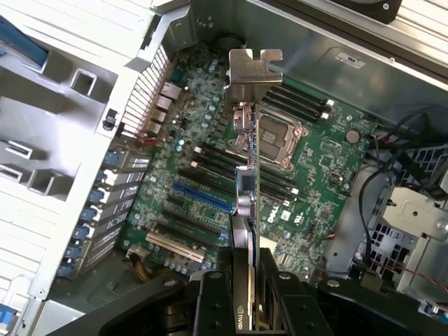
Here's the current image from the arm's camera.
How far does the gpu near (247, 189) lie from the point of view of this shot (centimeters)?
Looks like 14.8 cm.
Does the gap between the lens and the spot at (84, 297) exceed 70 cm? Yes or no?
No
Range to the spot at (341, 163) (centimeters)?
I'd say 40.4 cm.
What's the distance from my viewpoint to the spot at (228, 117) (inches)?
Its depth is about 15.6 in.
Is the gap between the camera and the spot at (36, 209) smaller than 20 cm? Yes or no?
No
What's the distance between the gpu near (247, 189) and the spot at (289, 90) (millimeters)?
Around 291 mm, point to point.
